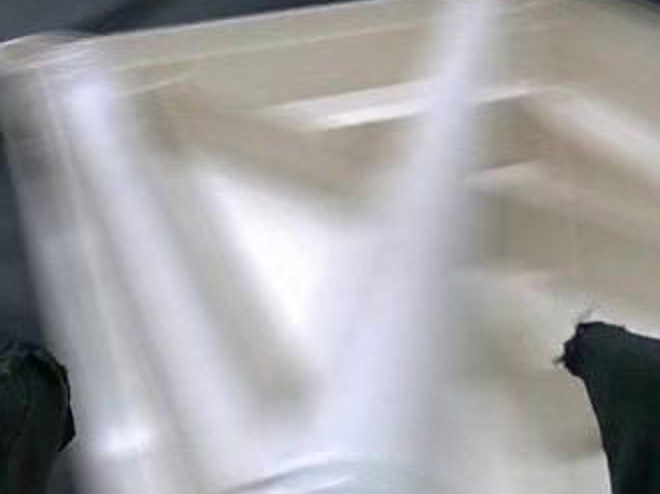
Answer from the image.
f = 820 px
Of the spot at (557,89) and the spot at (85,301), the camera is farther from the spot at (557,89).
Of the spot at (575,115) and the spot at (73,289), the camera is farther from the spot at (575,115).
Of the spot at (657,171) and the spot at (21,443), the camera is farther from the spot at (657,171).
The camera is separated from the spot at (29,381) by 9 cm.
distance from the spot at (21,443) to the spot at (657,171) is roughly 31 cm
